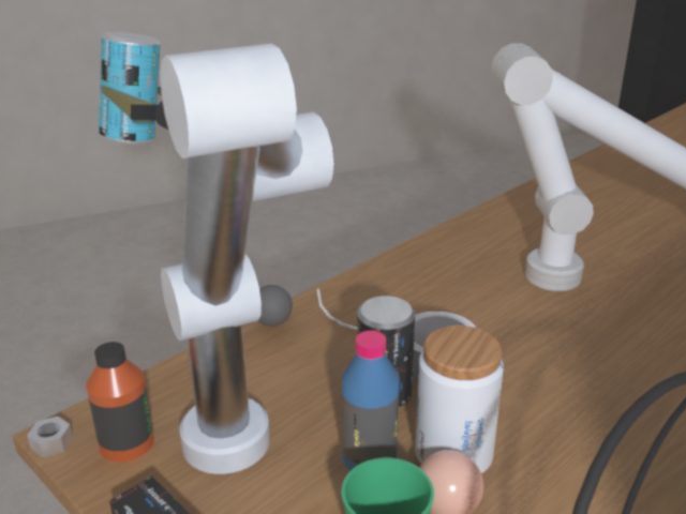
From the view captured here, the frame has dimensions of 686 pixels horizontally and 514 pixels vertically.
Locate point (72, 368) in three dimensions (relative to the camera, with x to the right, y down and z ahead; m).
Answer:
(-0.856, 0.355, 2.496)

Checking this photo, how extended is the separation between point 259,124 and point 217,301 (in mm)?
233

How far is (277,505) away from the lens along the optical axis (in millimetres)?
792

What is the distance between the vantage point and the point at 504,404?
92.6 centimetres

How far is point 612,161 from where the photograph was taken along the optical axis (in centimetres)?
158.4

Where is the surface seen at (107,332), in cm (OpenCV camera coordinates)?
(-79.7, 25.6, 267.1)

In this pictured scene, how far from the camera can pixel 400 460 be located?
73.2 centimetres

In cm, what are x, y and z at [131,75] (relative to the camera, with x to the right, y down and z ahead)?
(-24.3, -20.9, 90.4)

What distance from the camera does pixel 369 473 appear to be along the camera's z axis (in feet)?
2.408

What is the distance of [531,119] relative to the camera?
102.7 centimetres

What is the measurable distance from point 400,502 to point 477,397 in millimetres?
125

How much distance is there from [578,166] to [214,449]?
103.4 cm

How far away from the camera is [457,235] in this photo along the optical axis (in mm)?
1305

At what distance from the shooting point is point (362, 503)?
74.0cm

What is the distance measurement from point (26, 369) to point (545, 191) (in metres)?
1.954

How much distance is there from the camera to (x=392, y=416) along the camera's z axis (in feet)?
2.619

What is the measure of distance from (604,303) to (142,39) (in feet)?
2.352

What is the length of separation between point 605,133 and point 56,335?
83.86 inches
